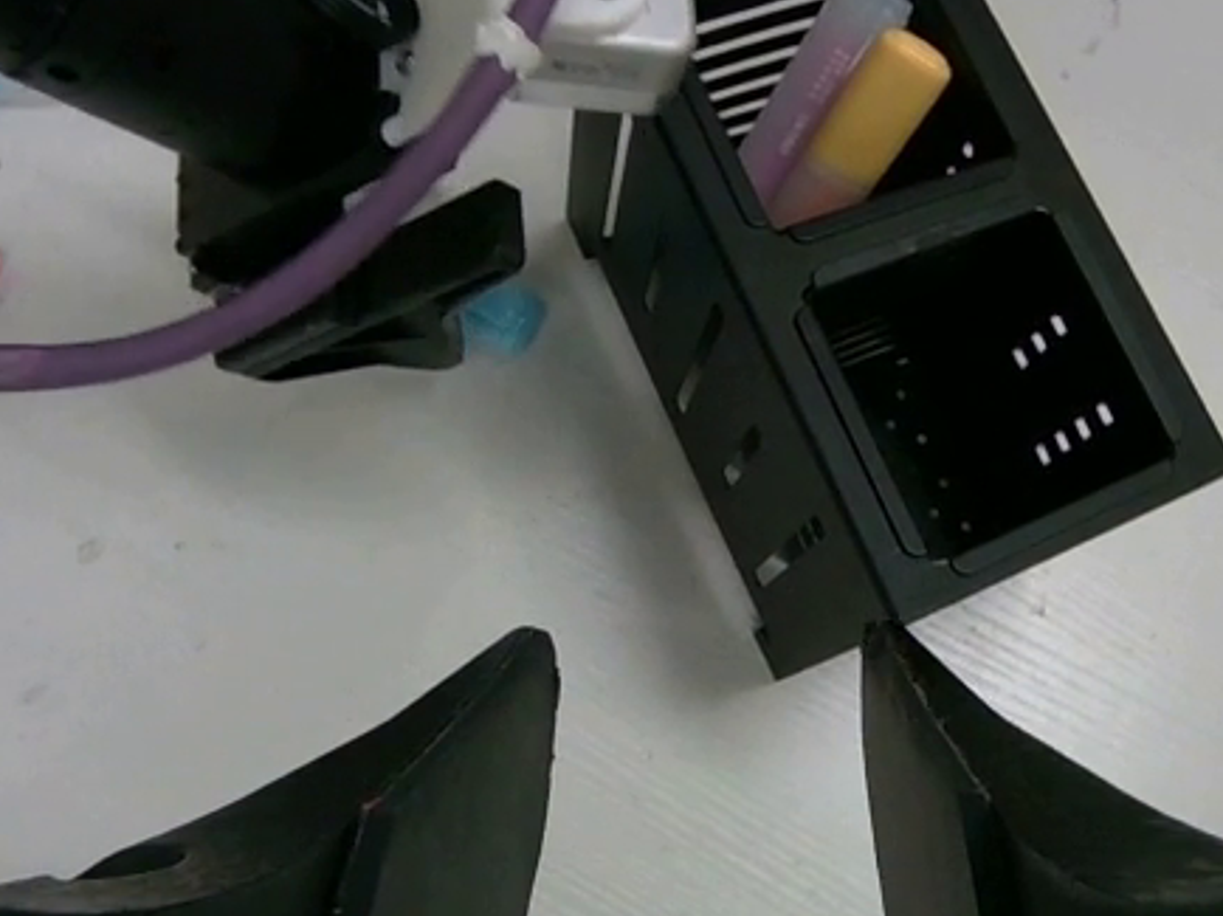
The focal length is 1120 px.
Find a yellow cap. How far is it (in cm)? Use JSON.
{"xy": [900, 80], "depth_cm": 30.5}
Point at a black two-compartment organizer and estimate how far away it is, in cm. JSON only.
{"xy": [925, 384], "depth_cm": 39.2}
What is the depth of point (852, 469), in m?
0.270
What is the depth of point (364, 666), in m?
0.360
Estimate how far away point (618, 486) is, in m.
0.391
